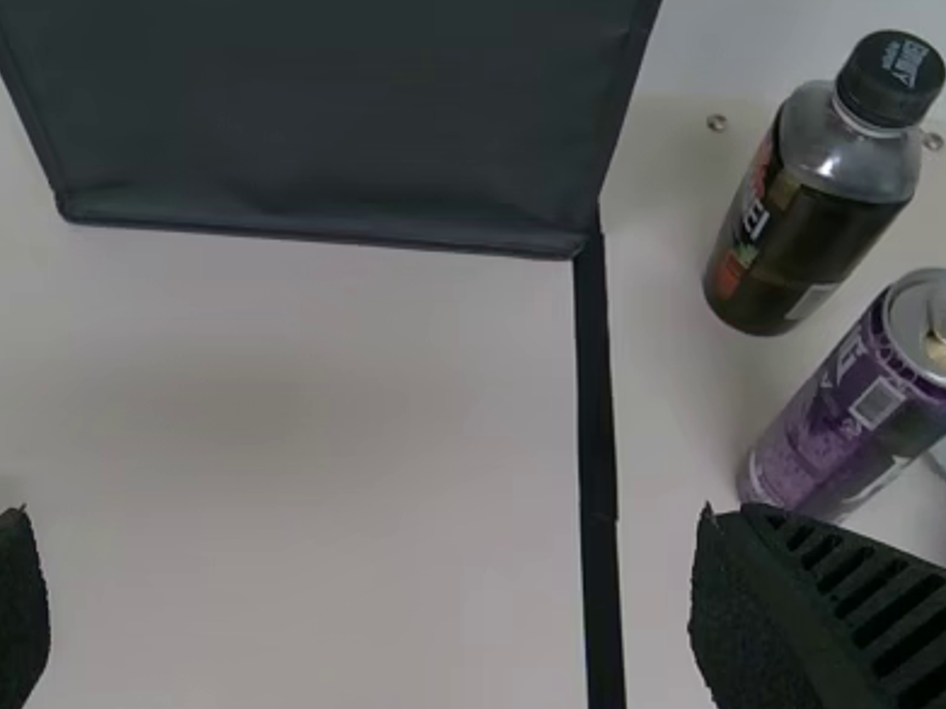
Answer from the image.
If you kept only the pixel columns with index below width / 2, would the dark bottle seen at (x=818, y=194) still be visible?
no

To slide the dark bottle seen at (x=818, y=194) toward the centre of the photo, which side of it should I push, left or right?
right

